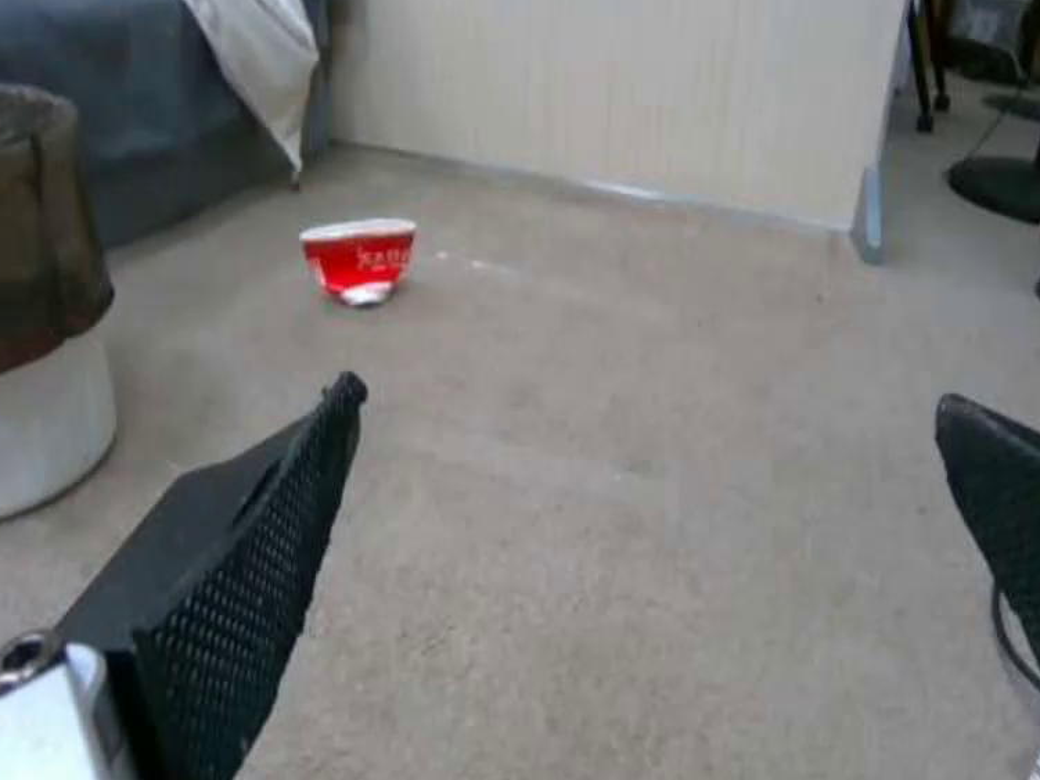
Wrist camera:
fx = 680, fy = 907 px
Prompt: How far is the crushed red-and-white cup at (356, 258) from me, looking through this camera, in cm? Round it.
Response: About 95 cm.

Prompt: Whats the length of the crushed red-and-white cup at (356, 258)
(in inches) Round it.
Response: Approximately 5 in.

